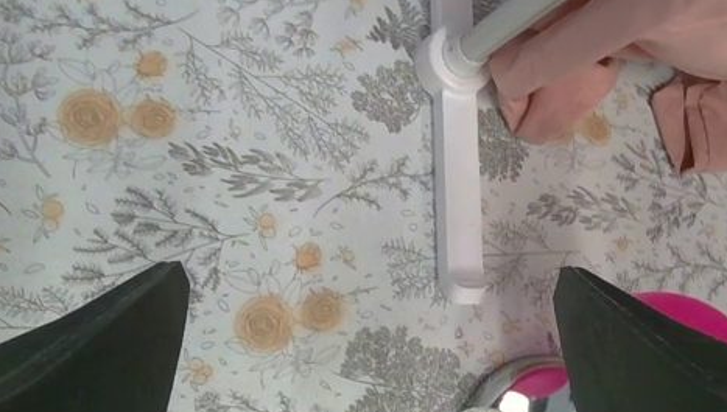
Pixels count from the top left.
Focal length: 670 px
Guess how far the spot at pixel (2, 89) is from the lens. Roughly 0.438 m from the viewpoint.
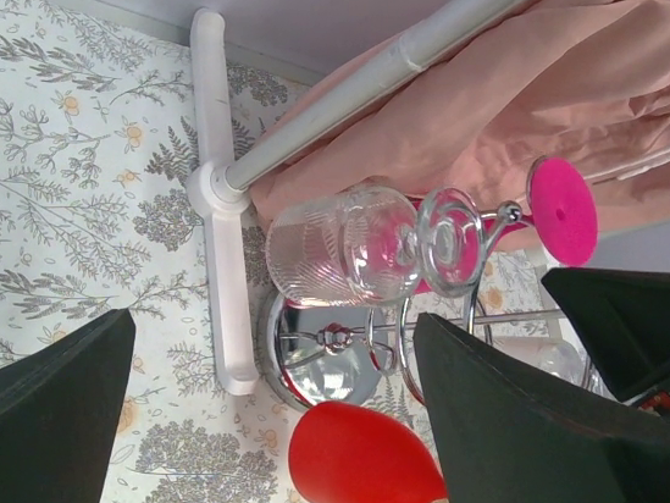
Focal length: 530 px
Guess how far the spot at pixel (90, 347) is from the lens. Roughly 0.111 m from the viewpoint.
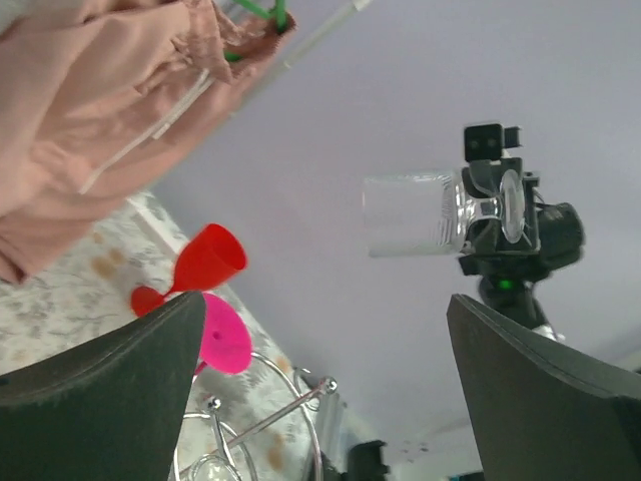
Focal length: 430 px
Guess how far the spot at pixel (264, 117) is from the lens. Roughly 0.858 m from the viewpoint.
